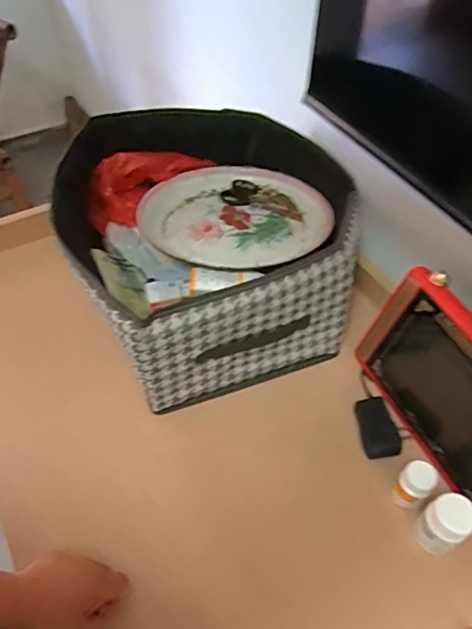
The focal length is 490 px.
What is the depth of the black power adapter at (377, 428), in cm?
61.6
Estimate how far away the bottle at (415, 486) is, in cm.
54.0
